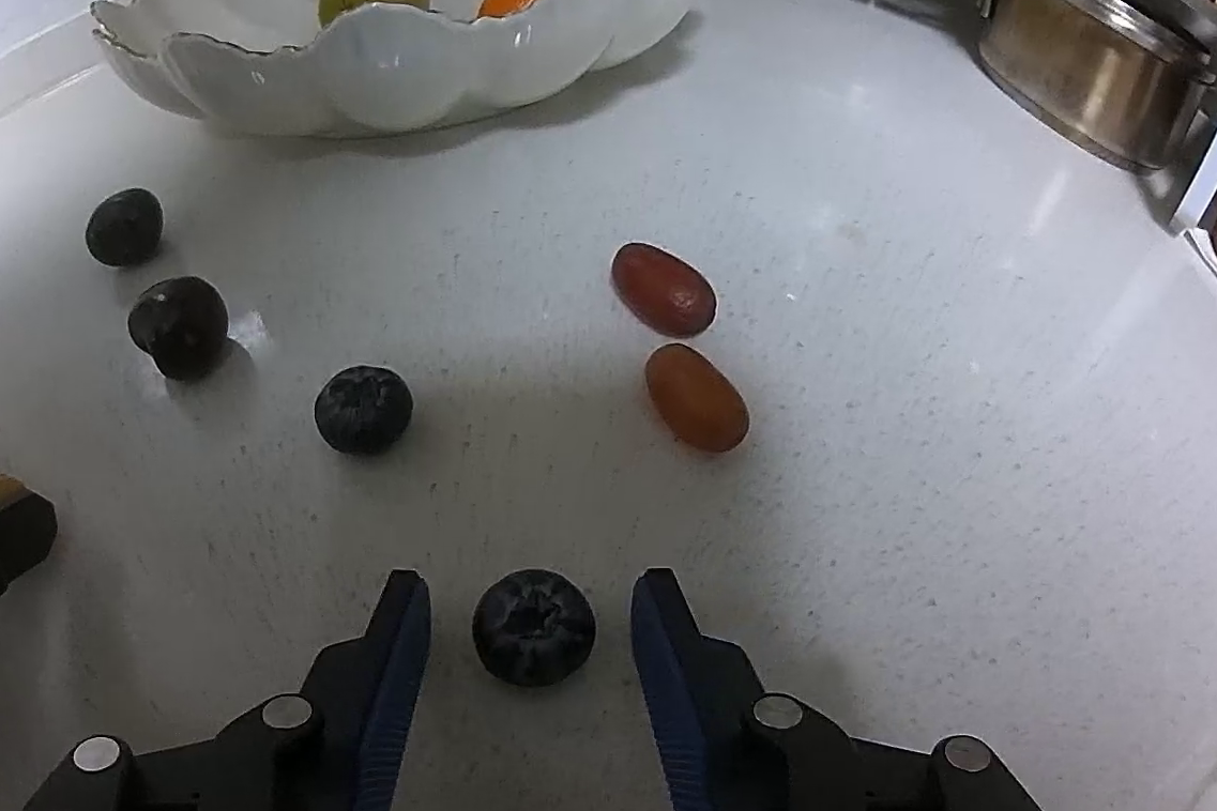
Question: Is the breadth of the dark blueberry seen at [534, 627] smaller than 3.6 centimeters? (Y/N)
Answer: Y

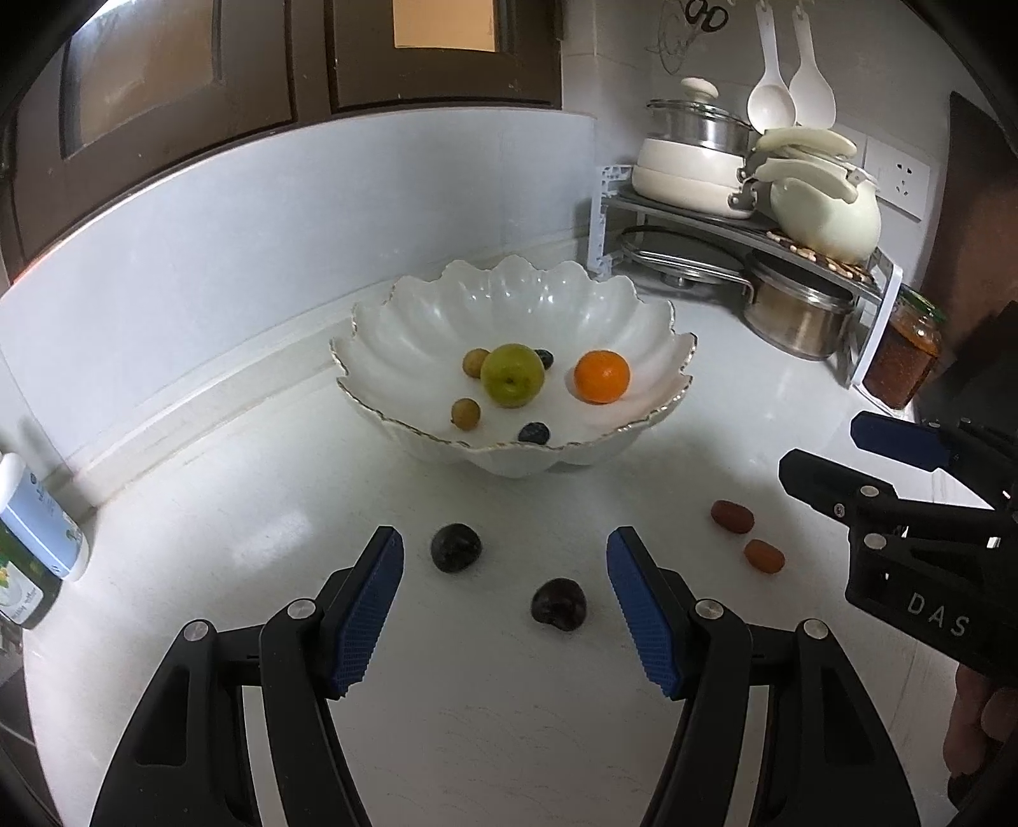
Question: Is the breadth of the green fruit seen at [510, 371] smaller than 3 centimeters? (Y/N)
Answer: N

